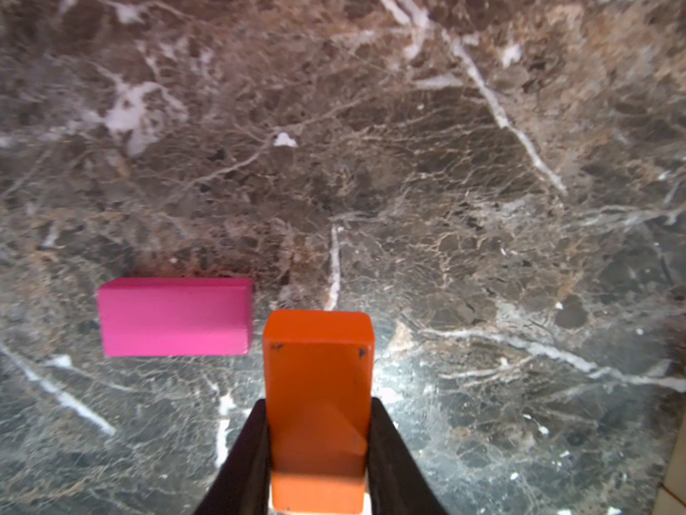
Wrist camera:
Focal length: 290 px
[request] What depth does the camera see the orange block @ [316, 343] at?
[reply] roughly 7.4 cm
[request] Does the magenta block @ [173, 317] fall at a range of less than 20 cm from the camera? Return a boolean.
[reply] true
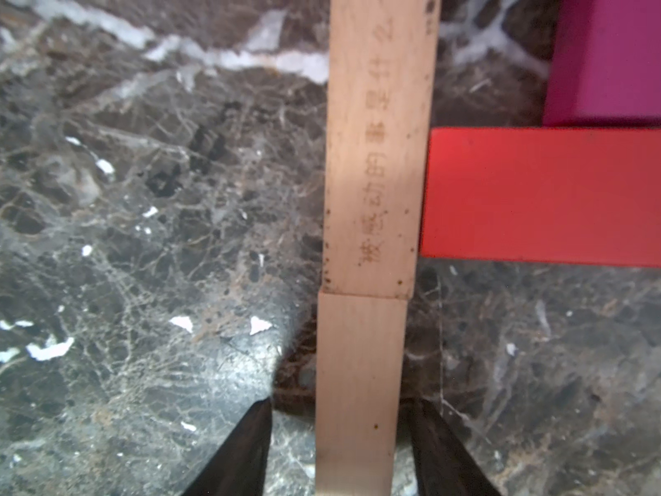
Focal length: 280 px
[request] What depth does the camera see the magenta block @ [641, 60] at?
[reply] roughly 5.8 cm
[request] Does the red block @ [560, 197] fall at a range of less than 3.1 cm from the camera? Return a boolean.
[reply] false
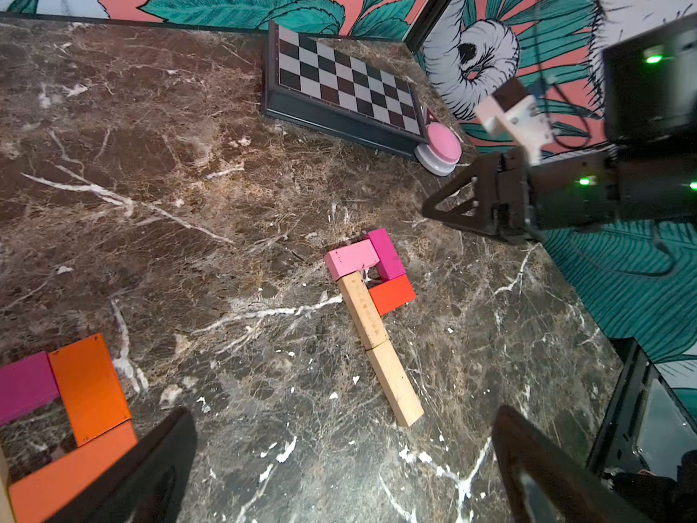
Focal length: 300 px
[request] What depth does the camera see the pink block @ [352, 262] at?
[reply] roughly 34.3 cm
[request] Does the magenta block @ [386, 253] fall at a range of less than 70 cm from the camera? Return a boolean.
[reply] true
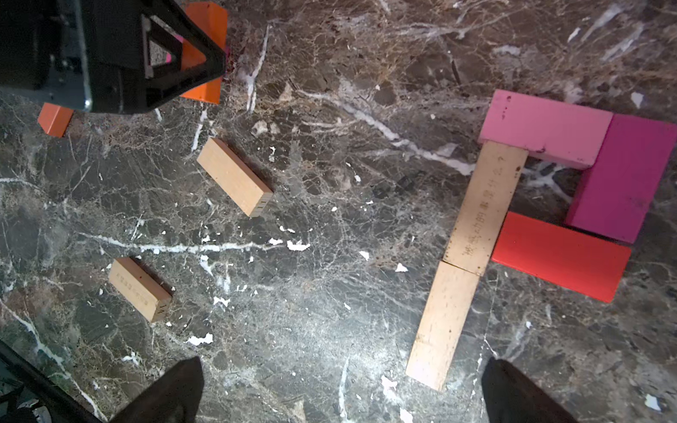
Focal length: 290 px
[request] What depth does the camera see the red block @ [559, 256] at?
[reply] roughly 16.1 cm
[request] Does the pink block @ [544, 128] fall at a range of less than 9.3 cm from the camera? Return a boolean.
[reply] false
